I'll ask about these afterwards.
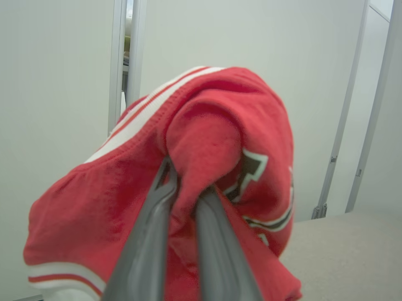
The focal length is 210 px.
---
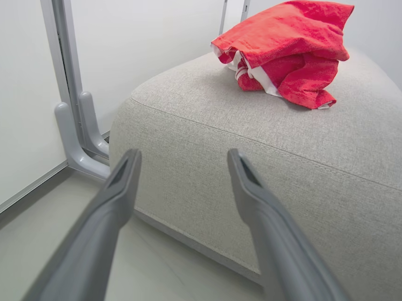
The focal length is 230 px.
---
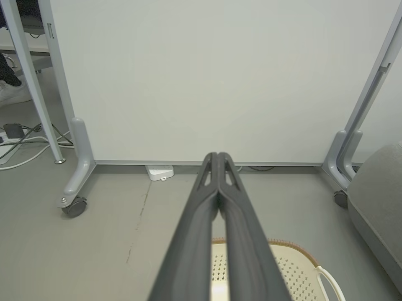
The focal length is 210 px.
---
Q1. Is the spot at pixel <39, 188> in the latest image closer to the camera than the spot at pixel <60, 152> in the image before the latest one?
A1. no

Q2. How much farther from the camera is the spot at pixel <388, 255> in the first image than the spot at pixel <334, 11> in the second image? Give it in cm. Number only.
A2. 12.1

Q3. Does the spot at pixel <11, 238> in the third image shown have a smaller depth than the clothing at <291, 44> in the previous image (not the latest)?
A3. no

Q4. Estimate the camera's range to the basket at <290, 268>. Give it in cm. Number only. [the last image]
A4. 45.4

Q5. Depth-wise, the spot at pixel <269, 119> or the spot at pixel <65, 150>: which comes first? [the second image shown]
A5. spot at pixel <269, 119>

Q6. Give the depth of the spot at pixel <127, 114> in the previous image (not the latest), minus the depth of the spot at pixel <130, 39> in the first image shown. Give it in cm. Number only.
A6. -13.4

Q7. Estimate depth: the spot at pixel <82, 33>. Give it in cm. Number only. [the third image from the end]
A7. 46.4

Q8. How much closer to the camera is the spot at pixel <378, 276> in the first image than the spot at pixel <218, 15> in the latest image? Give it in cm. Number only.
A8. 12.3

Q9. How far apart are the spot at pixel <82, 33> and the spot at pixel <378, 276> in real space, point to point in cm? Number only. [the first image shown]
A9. 83.2

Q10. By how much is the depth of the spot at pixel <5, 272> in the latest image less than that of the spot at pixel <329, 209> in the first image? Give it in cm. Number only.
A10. 61.6

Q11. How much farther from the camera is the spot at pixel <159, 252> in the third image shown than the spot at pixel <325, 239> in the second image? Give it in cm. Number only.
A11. 28.4

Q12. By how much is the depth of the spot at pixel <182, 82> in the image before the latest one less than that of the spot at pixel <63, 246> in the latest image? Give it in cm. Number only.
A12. 17.8

